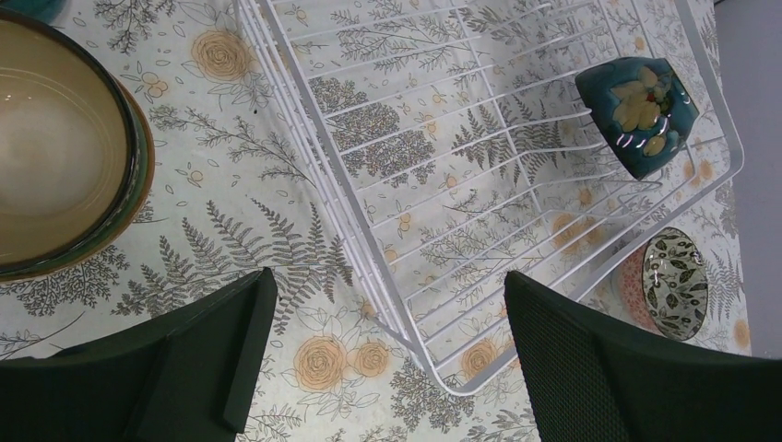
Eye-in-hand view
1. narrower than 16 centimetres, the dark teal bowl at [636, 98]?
Yes
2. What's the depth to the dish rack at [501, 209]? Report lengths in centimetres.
Somewhere near 38.9 centimetres.
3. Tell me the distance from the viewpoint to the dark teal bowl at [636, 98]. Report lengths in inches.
The depth is 13.2 inches.
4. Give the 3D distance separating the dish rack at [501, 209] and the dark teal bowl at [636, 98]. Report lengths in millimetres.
My estimate is 147 millimetres.
